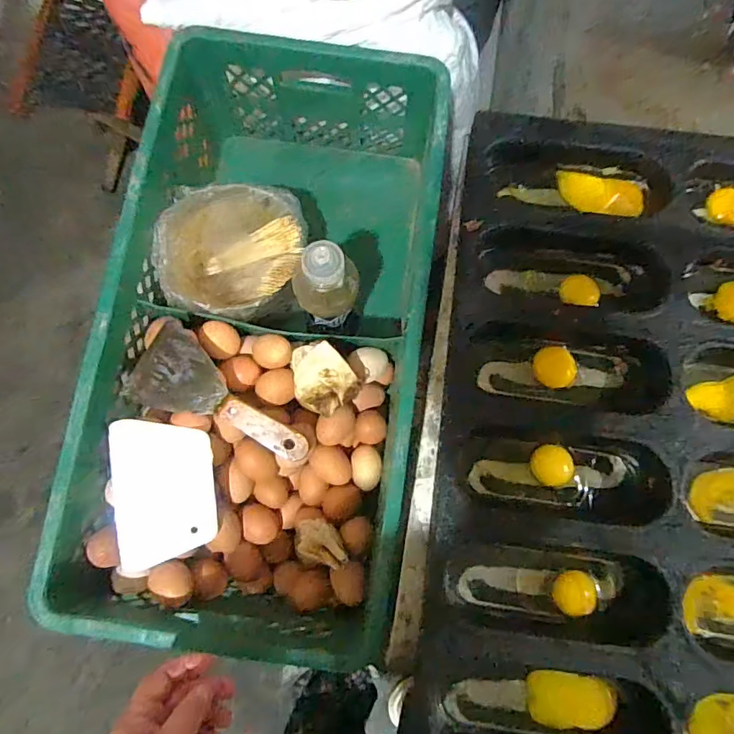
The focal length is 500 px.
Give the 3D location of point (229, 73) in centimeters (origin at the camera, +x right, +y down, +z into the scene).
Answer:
(-17.9, -38.3, 66.3)

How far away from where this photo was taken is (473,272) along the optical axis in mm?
506

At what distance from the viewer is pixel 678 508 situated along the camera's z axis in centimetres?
42.4

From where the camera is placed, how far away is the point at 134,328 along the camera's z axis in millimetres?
571

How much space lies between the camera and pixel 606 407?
0.459 meters

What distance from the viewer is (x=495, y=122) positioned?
50.4 centimetres

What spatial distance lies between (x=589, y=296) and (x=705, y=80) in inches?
12.97

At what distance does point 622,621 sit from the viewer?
0.419 meters

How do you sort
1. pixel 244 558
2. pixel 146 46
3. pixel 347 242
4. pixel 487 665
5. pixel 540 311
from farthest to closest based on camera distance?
pixel 146 46 → pixel 347 242 → pixel 244 558 → pixel 540 311 → pixel 487 665

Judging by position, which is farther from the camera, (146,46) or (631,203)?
(146,46)

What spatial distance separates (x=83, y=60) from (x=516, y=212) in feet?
3.506

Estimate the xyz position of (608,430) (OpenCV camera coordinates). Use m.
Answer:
(0.221, 0.059, 0.454)

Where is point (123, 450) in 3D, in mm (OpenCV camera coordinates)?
(-250, 87, 517)

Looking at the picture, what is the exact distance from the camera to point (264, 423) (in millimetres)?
534

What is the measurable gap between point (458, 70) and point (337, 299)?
427 mm

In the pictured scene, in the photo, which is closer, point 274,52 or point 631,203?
point 631,203

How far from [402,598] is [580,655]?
0.156m

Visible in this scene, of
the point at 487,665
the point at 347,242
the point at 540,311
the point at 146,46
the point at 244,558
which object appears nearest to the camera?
the point at 487,665

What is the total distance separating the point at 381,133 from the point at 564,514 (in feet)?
1.821

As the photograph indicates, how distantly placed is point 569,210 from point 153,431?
49.2 cm

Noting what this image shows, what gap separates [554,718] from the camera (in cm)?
41.0

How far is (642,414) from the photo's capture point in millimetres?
446

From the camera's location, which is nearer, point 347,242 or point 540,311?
point 540,311
